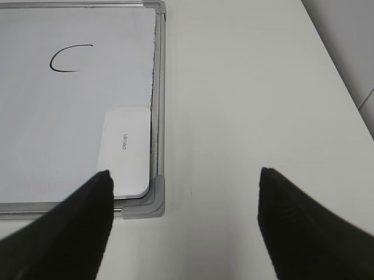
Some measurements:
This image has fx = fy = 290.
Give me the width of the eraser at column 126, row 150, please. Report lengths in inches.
roughly 2.6 in
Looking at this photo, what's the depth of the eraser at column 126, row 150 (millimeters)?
roughly 359 mm
